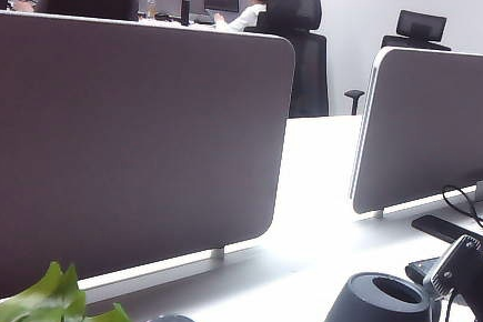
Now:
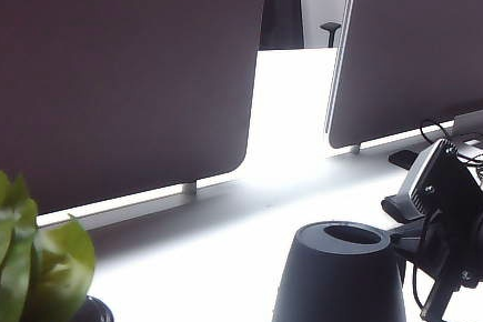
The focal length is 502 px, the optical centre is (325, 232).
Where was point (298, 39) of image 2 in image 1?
[323, 106]
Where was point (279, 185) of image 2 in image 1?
[304, 251]
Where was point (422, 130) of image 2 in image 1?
[444, 195]
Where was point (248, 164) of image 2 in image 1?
[273, 230]
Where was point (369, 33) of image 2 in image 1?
[392, 107]
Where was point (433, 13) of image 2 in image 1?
[454, 87]
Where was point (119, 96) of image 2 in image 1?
[156, 169]
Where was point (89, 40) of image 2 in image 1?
[131, 119]
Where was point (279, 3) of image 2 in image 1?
[305, 74]
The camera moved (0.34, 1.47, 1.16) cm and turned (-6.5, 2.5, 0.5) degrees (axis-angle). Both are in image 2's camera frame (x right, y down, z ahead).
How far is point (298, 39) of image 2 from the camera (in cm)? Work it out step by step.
Same point in image 1: (323, 106)
Lens distortion: small
Without the rotation = (323, 106) rotated by (6.5, -2.5, -0.5) degrees = (299, 43)
Parallax in y = 43 - 39 = 4 px, too small to triangulate
Depth by eye ≈ 251.3 cm
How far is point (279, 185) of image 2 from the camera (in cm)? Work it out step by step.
Same point in image 1: (304, 251)
Lens distortion: small
Without the rotation = (304, 251) rotated by (6.5, -2.5, -0.5) degrees = (282, 194)
Parallax in y = 194 - 185 = 9 px, too small to triangulate
Depth by eye ≈ 87.7 cm
